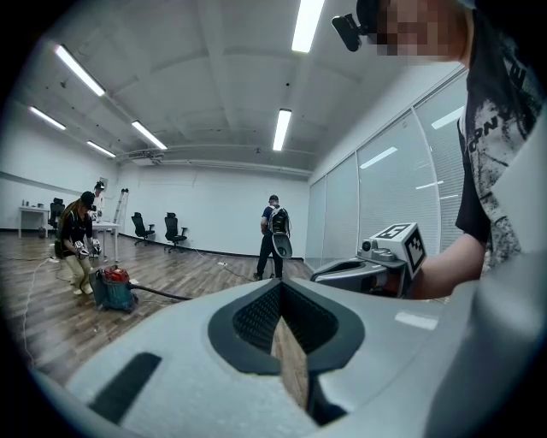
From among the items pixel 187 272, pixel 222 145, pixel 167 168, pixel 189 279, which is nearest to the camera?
pixel 189 279

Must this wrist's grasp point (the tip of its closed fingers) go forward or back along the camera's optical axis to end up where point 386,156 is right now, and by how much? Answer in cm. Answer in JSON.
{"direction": "forward", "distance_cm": 114.0}

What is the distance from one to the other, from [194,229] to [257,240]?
199.0cm

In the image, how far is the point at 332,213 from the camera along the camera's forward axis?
8.273ft

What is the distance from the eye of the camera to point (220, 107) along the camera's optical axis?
2.357 meters

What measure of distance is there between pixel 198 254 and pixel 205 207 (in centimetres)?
141.5

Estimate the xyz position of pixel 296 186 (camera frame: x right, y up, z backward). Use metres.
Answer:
(0.578, 1.101, -4.152)

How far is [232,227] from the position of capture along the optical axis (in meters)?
3.776

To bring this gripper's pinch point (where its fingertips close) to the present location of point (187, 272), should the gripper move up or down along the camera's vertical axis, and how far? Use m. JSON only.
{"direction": "down", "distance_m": 0.950}

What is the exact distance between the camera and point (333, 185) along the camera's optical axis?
2561 mm

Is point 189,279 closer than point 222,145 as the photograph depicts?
Yes

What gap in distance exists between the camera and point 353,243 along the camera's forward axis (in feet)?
5.947

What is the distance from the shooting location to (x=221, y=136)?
3.424 meters

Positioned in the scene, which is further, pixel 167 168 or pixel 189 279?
pixel 167 168

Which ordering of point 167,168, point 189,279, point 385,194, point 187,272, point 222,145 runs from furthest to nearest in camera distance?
point 167,168, point 222,145, point 187,272, point 189,279, point 385,194

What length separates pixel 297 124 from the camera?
285.6cm

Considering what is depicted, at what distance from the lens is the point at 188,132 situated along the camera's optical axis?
2991 millimetres

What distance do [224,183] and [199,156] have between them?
47.31 inches

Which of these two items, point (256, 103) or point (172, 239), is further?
point (172, 239)

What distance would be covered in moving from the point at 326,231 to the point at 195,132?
4.537 m

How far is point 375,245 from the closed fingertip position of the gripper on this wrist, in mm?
175

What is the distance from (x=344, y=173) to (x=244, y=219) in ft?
9.652

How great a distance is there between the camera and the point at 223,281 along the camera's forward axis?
2.071 meters

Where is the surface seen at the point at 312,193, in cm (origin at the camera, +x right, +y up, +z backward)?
(101.1, 77.5, -377.2)

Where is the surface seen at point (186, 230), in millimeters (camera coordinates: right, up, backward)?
(-2824, -335, -3514)

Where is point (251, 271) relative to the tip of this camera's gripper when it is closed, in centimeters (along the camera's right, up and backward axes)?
(-60.3, -110.3, -263.4)

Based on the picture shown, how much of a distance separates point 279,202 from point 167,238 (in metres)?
3.551
